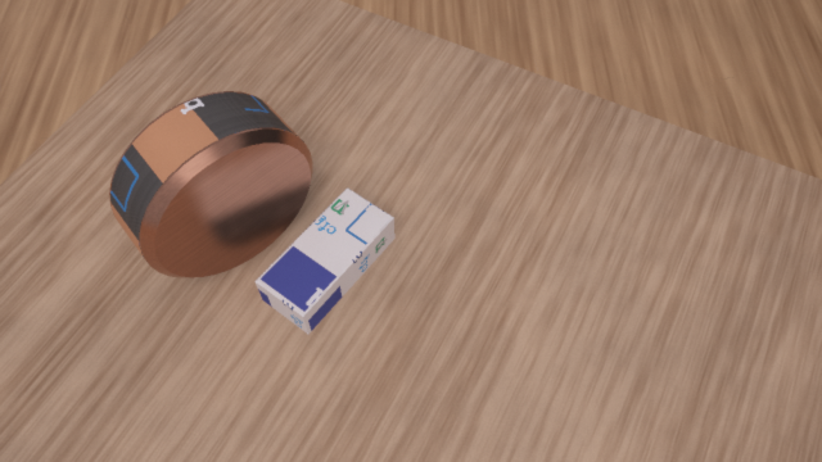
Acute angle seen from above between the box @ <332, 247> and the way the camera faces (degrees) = 37
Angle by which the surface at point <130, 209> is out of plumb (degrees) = 30
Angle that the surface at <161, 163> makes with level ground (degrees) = 24
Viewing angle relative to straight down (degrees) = 32
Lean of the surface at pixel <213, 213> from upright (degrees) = 0
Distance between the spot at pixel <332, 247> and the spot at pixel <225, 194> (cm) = 5.6
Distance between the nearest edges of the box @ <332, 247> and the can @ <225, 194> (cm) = 1.0
